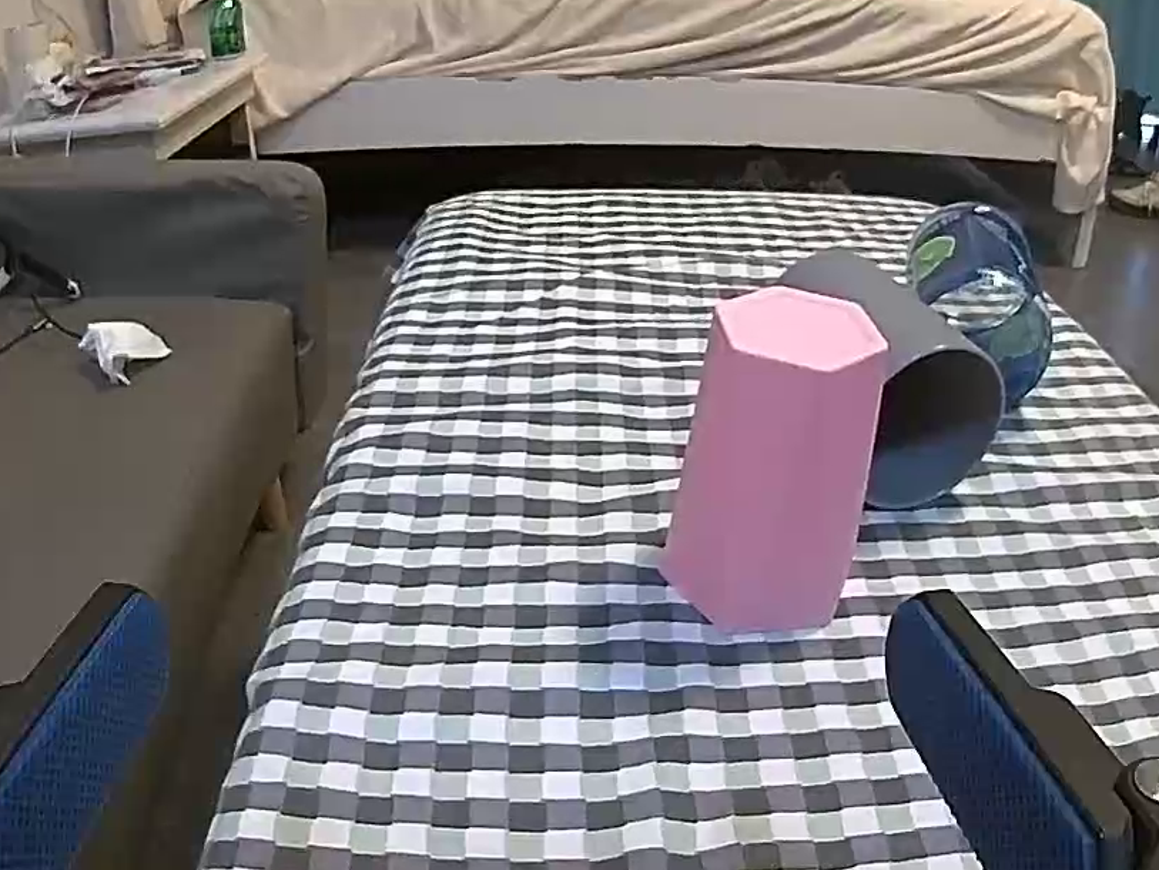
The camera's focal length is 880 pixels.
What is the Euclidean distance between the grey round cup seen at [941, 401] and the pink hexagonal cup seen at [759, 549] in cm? Around 12.6 cm
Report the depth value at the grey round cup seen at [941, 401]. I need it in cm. Around 32.2 cm
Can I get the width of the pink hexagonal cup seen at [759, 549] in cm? Around 5.5 cm
